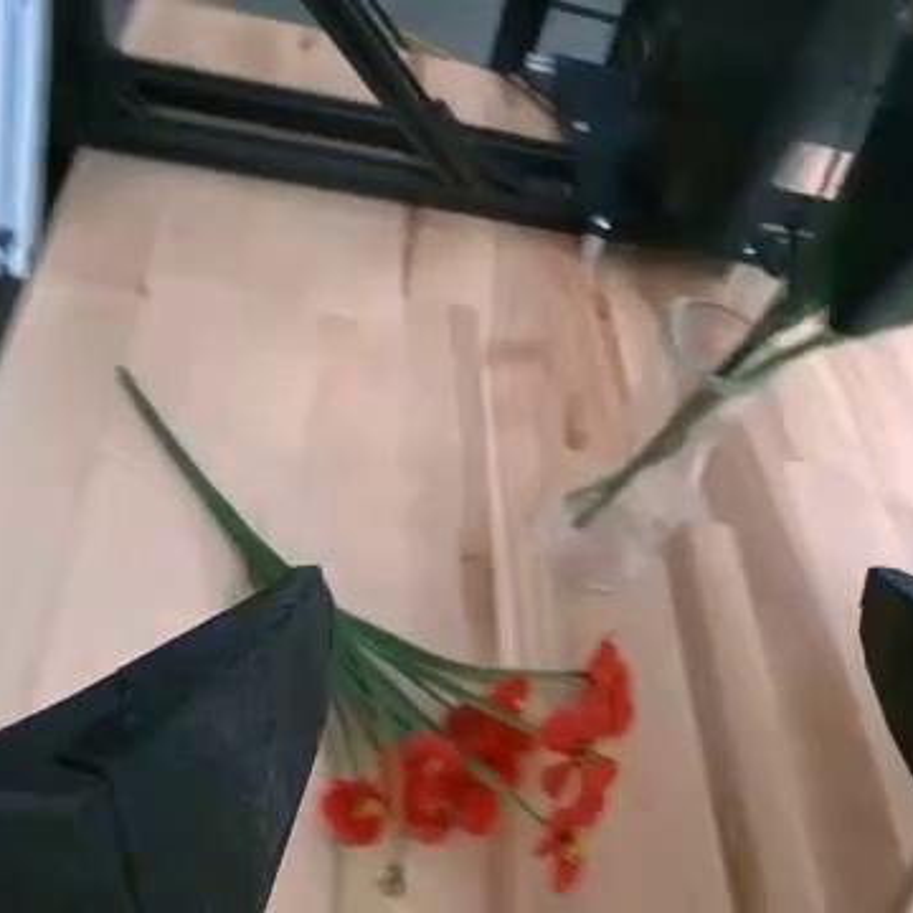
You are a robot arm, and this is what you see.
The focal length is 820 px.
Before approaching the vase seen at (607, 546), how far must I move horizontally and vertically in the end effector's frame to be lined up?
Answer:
24 millimetres right and 129 millimetres down
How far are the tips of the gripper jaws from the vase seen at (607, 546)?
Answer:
301 millimetres
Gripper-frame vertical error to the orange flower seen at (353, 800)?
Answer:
159 millimetres down
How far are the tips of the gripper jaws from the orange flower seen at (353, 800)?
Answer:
220 millimetres
